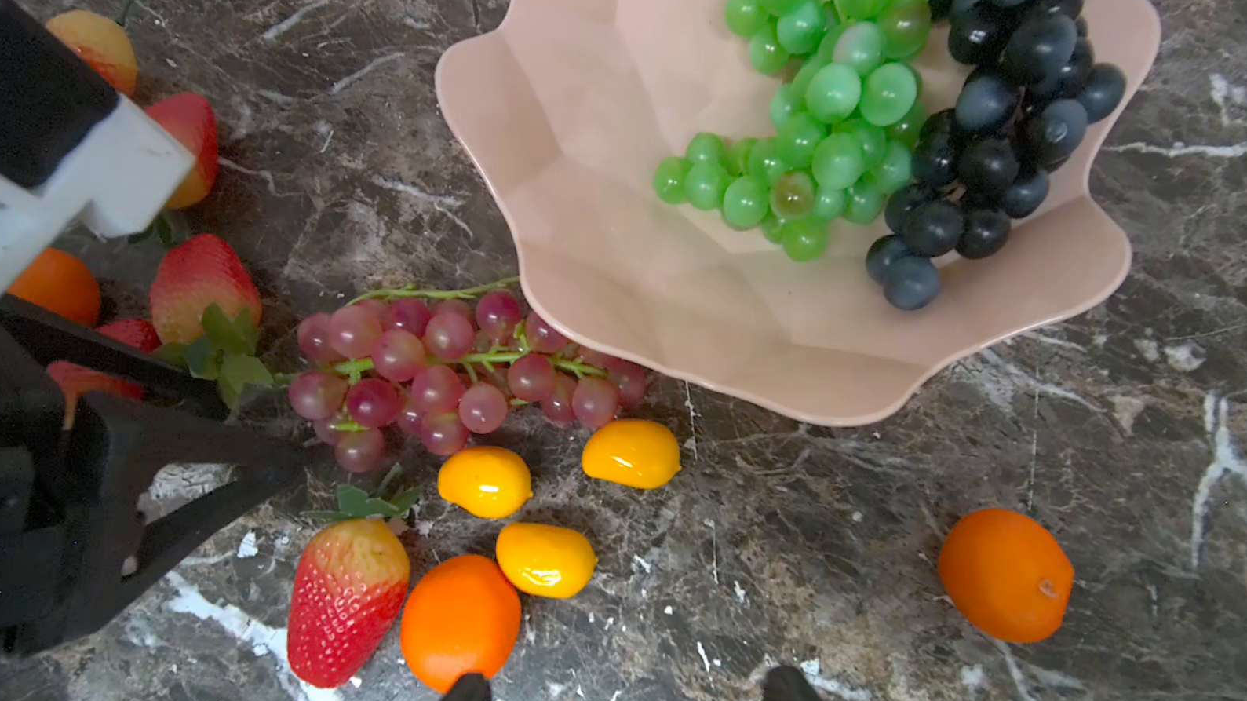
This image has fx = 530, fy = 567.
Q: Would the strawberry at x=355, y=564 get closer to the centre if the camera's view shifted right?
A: no
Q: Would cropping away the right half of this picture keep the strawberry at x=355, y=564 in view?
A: yes
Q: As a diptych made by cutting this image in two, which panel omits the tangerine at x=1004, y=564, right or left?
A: left
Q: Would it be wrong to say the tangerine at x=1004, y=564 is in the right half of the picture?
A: no
